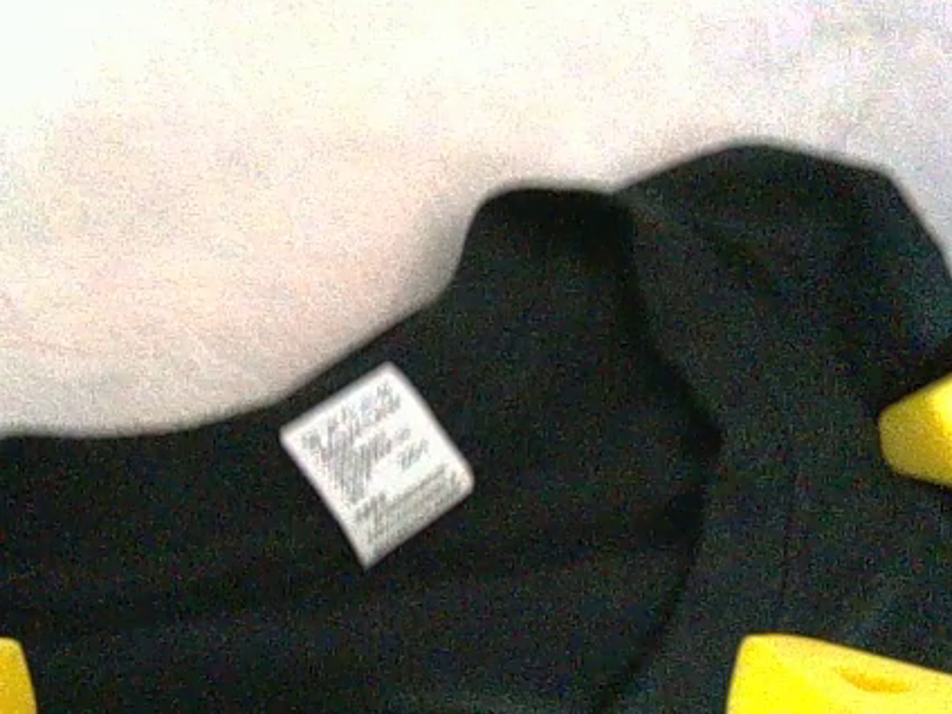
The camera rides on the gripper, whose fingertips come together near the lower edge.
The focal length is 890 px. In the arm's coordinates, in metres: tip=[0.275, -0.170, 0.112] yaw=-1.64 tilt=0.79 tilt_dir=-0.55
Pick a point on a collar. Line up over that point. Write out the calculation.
Collar: pixel (387, 710)
Where the gripper would land: (193, 631)
Offset right in the image ≈ 0.038 m
Offset up in the image ≈ -0.016 m
Image right, in the arm's axes = (cos(yaw), sin(yaw)) = (cos(-1.64), sin(-1.64)) = (-0.069, -0.998)
Image up, in the arm's axes = (-sin(yaw), cos(yaw)) = (0.998, -0.069)
Move = offset right * image right + offset up * image up = 0.038 * (-0.069, -0.998) + (-0.016) * (0.998, -0.069) = (-0.019, -0.037) m
Target = tip + move = (0.275, -0.170) + (-0.019, -0.037) = (0.256, -0.207) m
Length of the move = sqrt((-0.019)^2 + (-0.037)^2) = 0.042 m
Already lined up (within 0.02 m)? 0.042 >= 0.02, so no
